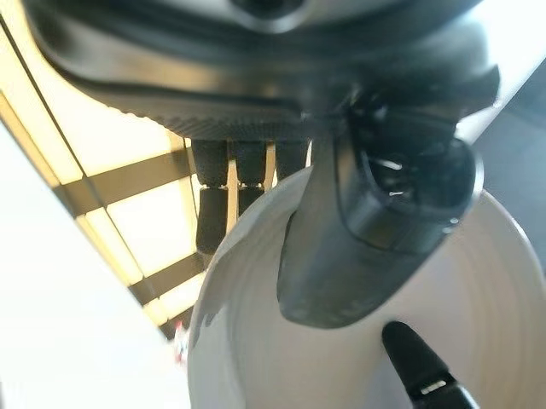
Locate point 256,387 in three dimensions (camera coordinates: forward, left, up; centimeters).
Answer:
(11.8, 1.3, -7.6)

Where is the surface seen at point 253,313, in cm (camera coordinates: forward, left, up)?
(11.7, 1.4, -4.3)

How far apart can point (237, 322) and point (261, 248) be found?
3.4 cm

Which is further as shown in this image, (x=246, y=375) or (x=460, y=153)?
(x=246, y=375)

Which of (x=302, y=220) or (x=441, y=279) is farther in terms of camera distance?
(x=441, y=279)

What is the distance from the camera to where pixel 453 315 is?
137 millimetres

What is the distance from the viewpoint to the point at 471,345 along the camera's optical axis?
138mm

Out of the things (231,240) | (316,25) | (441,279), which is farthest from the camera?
(441,279)

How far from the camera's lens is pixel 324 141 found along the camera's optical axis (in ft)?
0.192

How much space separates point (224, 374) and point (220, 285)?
4.0 cm

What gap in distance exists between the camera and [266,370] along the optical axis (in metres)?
0.120

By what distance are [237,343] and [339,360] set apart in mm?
51

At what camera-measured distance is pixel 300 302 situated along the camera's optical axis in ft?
0.251

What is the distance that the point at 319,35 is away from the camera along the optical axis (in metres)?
0.045

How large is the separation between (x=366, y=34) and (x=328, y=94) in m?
0.011

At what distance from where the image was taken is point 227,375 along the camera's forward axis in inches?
4.42

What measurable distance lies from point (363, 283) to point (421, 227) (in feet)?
0.066

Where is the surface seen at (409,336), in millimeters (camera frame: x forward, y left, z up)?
(130, -61, -59)

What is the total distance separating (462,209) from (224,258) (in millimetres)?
77

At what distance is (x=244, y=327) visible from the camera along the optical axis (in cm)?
11.5

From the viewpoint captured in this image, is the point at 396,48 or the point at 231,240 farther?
the point at 231,240

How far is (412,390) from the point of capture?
11.6cm

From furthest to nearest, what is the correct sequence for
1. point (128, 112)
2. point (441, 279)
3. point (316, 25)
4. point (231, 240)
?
point (441, 279) > point (231, 240) > point (128, 112) > point (316, 25)
